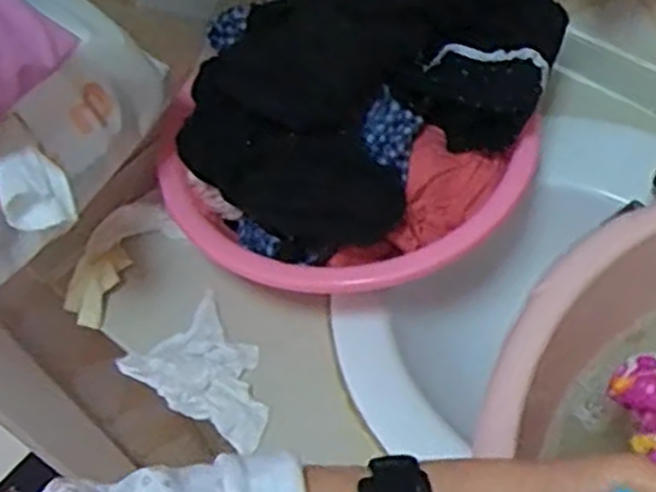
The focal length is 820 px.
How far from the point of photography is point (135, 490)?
1.290 feet

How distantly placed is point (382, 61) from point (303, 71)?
67mm

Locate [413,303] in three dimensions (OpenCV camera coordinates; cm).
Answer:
(8.2, 5.4, 77.5)

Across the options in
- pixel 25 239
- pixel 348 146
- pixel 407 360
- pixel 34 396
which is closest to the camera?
pixel 25 239

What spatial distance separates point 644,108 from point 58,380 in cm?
72.7

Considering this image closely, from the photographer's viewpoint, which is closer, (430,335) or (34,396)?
(430,335)

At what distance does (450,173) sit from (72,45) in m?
0.330

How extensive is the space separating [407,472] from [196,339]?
0.371 metres

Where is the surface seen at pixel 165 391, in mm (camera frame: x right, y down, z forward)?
(-135, 121, 701)

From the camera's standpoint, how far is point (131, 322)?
845 mm

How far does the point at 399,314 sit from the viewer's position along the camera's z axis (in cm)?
76.5

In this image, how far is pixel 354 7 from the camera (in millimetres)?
640

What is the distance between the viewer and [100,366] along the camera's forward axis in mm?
986

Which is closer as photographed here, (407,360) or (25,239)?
(25,239)

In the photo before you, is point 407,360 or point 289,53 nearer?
point 289,53

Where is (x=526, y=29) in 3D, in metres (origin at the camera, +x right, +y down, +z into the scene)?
(0.179, -0.195, 0.716)

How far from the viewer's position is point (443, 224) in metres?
0.695

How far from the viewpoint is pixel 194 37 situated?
788 mm

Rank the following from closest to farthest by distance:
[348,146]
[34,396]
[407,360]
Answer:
[348,146] < [407,360] < [34,396]

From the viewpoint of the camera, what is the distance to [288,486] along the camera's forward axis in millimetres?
398

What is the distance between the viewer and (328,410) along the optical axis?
709 mm

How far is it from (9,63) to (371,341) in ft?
1.300

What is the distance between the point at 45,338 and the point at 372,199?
0.429 metres
